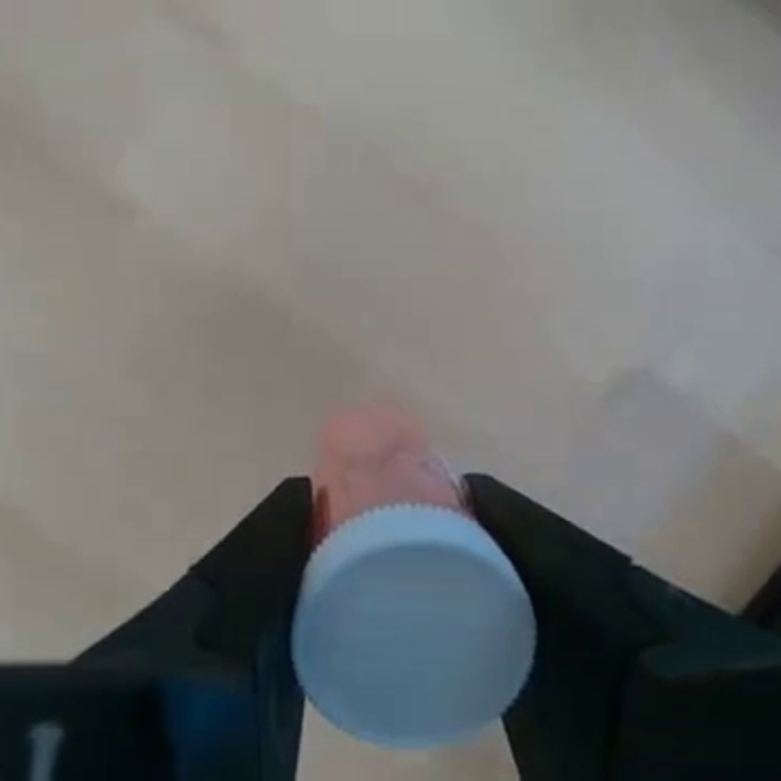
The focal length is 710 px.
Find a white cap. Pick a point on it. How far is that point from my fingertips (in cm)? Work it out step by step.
Where the fingertips would meet: at (395, 508), depth: about 10.9 cm
White cap: at (415, 628), depth: about 7.4 cm
Ahead = object depth - fingertip depth = 7.4 - 10.9 = -3.5 cm
Right of the fingertips: about -0.1 cm
Down from the fingertips: about 0.7 cm
Distance = sqrt(ahead^2 + right^2 + down^2) = sqrt((-3.5)^2 + (-0.1)^2 + 0.7^2) = 3.6 cm
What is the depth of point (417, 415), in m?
0.207
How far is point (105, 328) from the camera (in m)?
0.200
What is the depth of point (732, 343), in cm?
20.4
